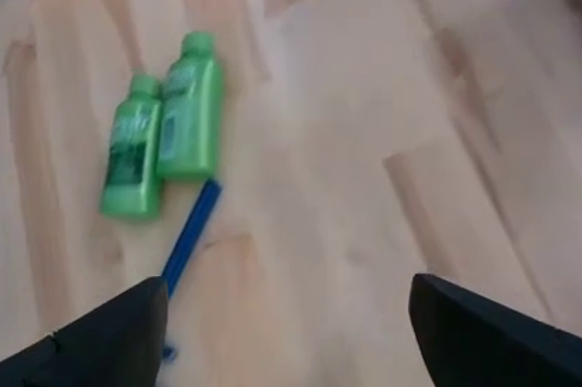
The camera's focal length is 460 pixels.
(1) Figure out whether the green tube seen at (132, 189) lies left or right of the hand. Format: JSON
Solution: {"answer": "left"}
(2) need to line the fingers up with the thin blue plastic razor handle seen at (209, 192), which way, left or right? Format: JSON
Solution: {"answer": "left"}
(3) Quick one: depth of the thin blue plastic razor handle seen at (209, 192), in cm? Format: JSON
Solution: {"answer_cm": 28.7}
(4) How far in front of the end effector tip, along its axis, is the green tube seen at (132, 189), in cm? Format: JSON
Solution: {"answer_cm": 17.7}
